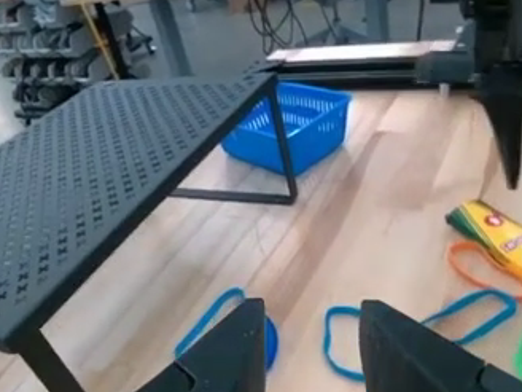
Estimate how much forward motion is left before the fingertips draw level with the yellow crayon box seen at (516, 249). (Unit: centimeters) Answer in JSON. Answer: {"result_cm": 26.7}
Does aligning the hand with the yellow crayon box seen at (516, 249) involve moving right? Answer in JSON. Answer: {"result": true}
